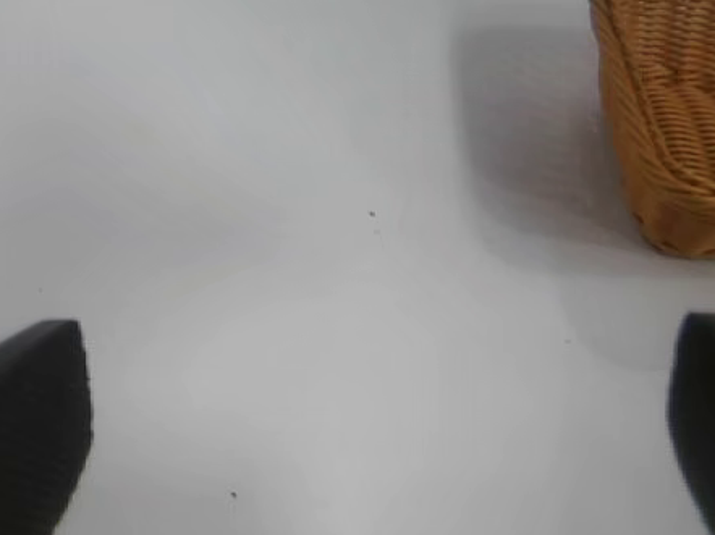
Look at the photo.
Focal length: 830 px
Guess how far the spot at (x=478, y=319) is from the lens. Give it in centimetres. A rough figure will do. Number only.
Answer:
43
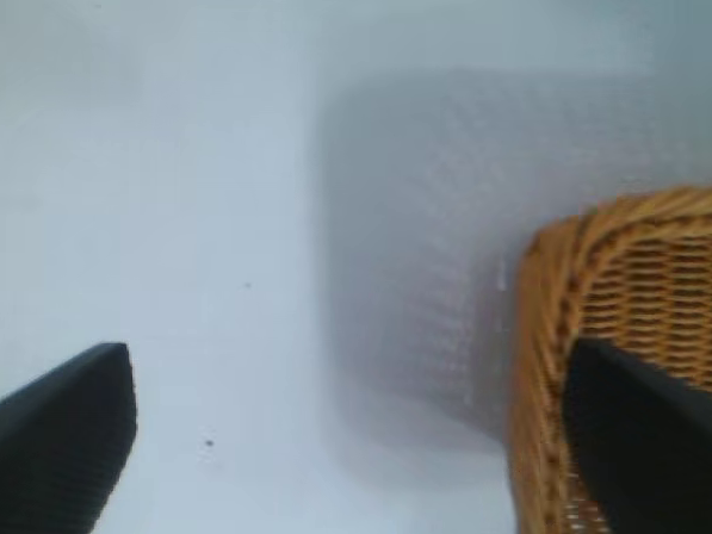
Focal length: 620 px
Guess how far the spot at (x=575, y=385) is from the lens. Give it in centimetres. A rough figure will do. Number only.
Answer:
12
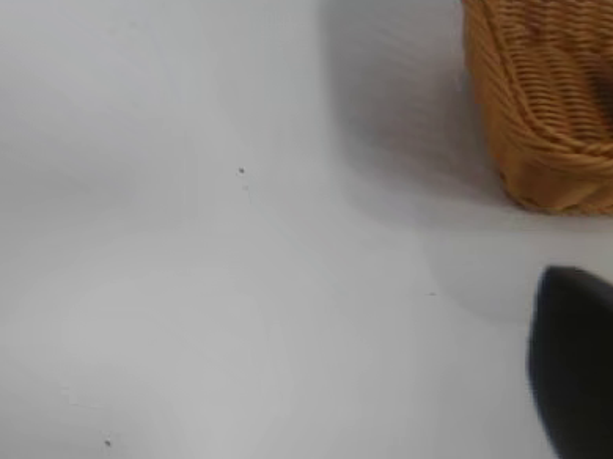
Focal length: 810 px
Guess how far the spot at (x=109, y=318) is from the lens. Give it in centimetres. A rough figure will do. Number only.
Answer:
40
